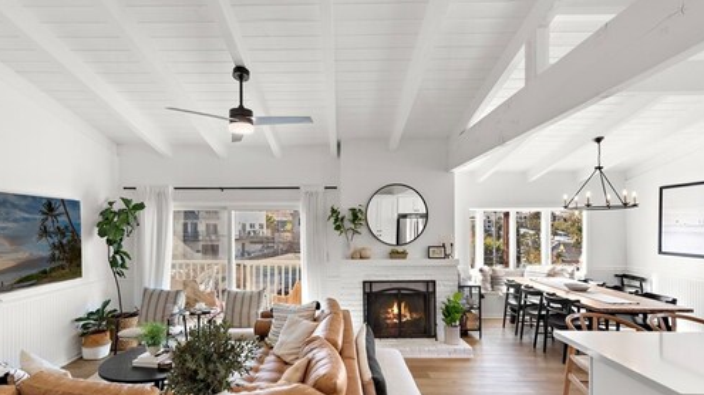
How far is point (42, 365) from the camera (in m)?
2.303
